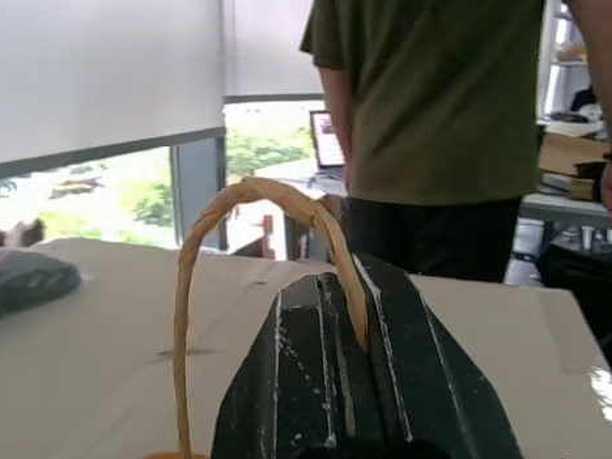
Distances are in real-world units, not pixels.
The segment joining the spot at [409, 55] and the spot at [421, 318] has a length of 0.908m.
The segment joining the spot at [599, 25] and the spot at [331, 13] has a length of 0.449m.
The segment joining the spot at [328, 97] and the spot at [300, 307] has a length of 1.021m.
Ranking the spot at [328, 97] and the spot at [599, 25] by depth, the farther comes out as the spot at [328, 97].
Seen from the camera, the spot at [331, 13] lies at a depth of 0.974m.
Between the spot at [455, 200] and the spot at [300, 307], the lens is nearest to the spot at [300, 307].
The photo places the spot at [421, 318] at a depth of 0.070m.
